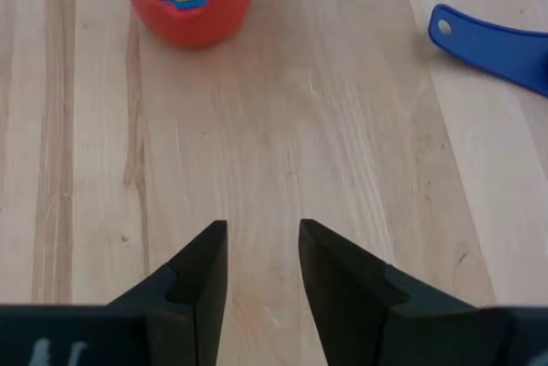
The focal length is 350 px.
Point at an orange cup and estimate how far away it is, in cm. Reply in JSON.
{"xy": [194, 27], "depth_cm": 21.5}
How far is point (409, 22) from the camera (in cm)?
22.7
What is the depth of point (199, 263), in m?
0.074
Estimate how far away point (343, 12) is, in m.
0.233
